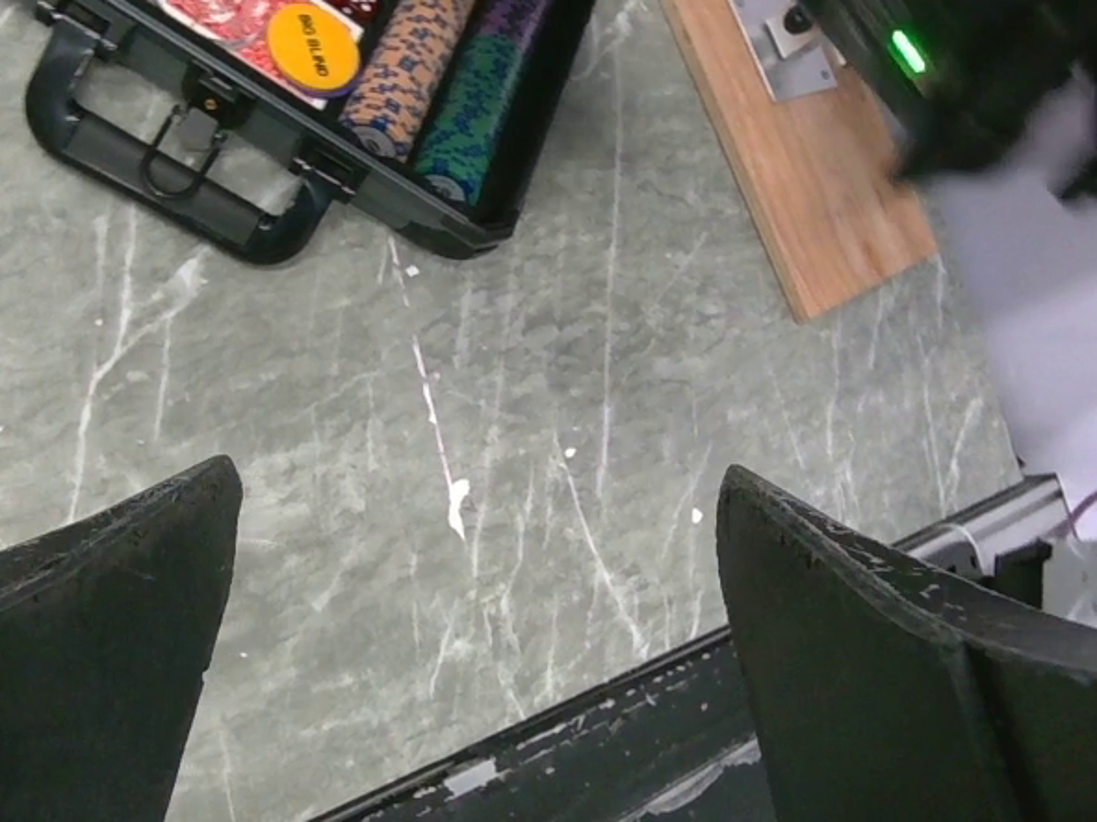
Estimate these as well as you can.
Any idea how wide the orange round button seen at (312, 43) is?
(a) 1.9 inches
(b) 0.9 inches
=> (a)
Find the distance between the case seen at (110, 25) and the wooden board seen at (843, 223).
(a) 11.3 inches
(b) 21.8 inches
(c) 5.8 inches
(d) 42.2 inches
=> (b)
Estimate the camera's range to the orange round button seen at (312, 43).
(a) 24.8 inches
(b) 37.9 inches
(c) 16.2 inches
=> (c)
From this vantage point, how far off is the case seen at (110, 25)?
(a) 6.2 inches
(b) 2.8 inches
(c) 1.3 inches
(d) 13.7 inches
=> (d)
